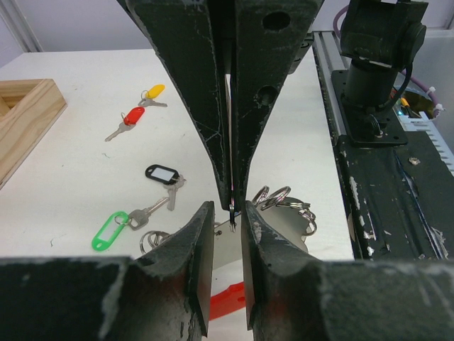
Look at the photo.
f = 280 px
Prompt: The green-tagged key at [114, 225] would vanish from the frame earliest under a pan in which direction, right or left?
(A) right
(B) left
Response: (A) right

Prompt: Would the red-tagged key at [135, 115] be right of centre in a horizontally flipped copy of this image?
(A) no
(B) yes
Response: (B) yes

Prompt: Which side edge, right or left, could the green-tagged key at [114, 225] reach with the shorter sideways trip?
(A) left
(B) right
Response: (A) left

